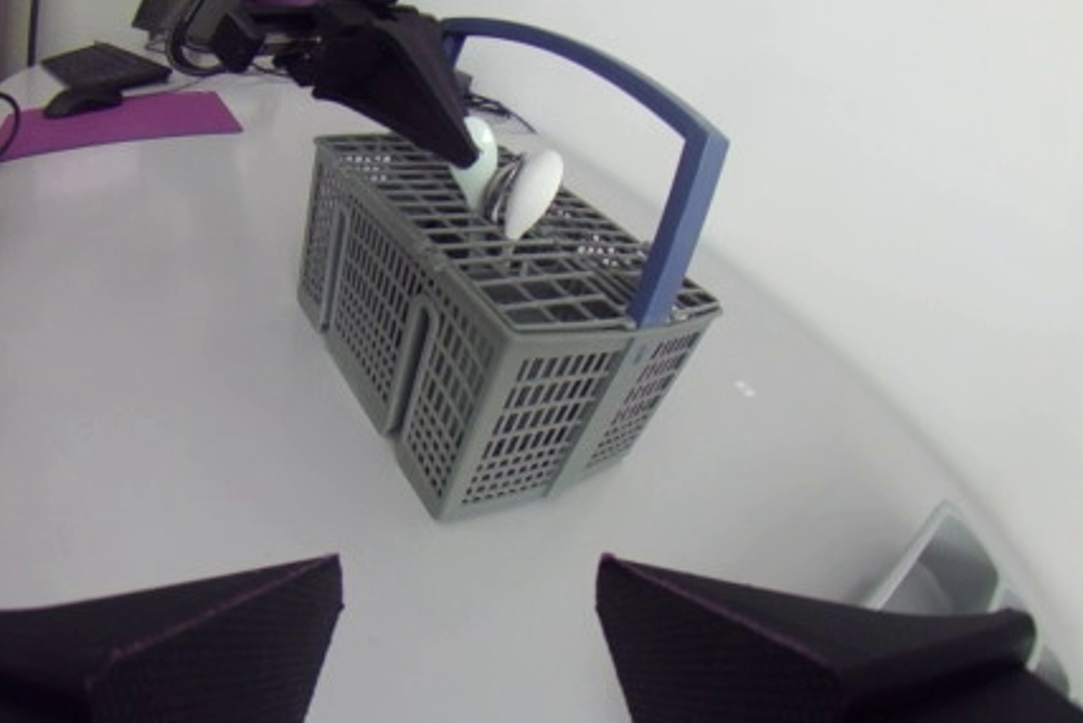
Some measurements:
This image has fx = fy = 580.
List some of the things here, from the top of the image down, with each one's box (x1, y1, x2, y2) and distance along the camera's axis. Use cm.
- black keyboard: [43, 43, 170, 91]; 75.1 cm
- black computer mouse: [43, 86, 124, 119]; 56.8 cm

